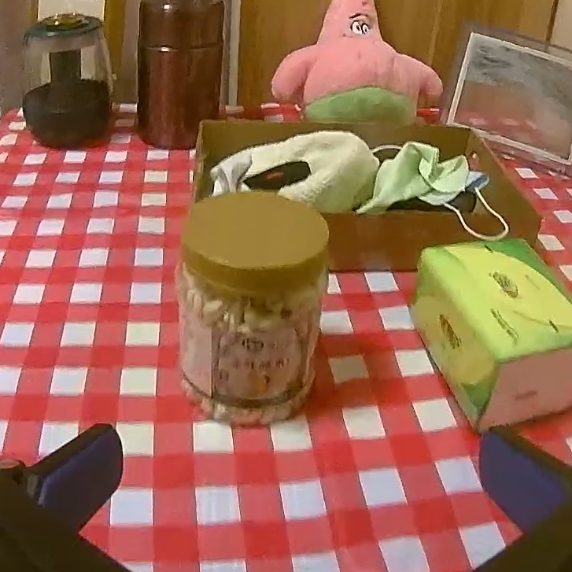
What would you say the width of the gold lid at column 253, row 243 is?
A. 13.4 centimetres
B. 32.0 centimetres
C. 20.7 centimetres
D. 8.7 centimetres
D.
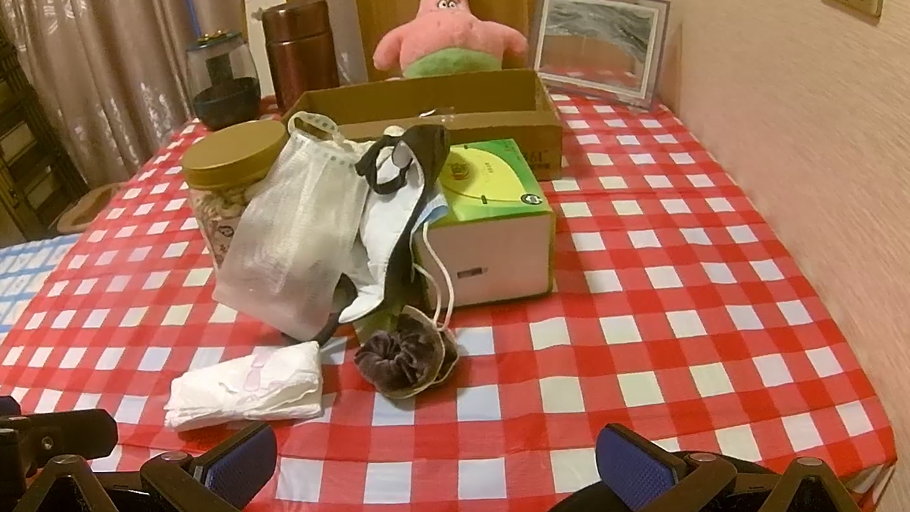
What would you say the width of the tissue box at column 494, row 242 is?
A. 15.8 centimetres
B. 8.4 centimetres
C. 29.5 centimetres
B.
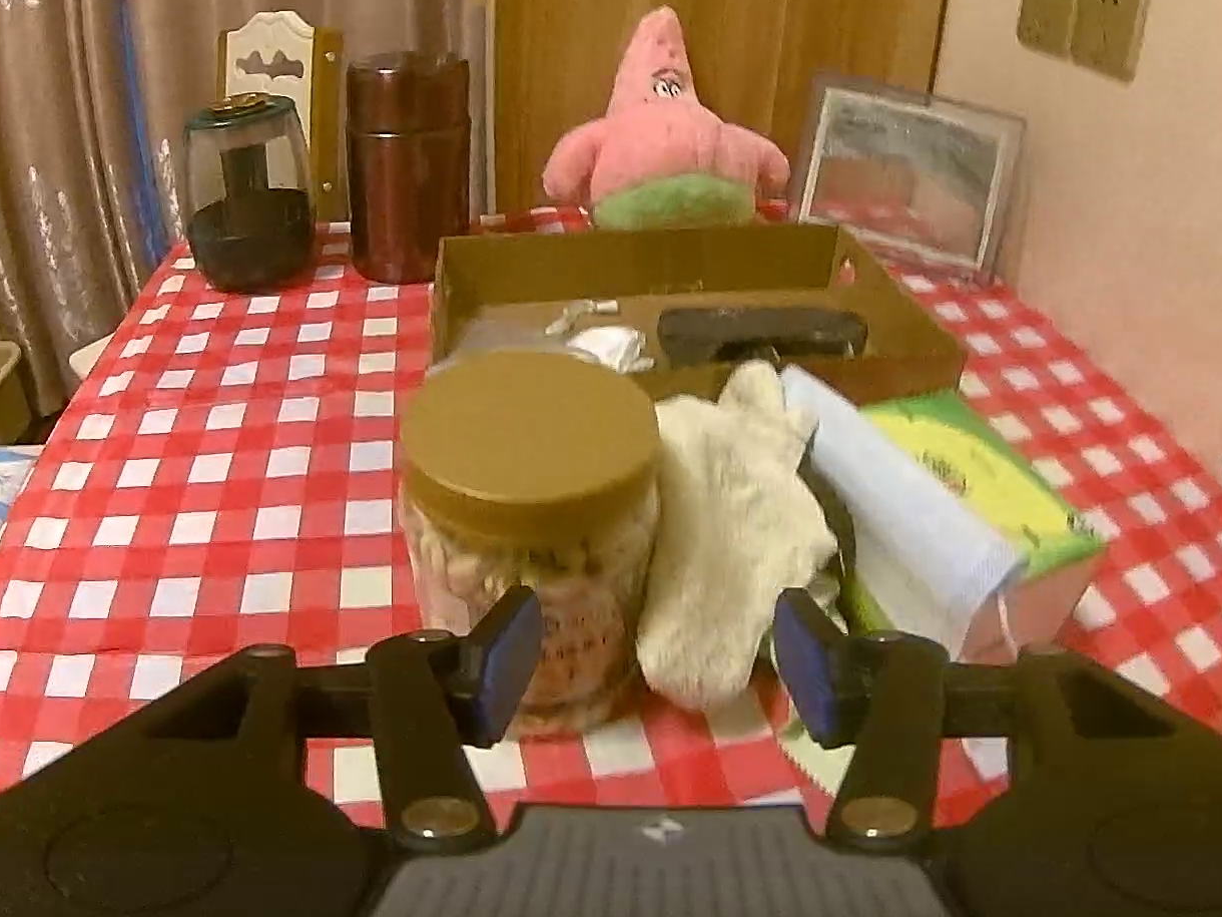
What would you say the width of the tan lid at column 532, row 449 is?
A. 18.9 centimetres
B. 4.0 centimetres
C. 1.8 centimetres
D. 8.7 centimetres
D.
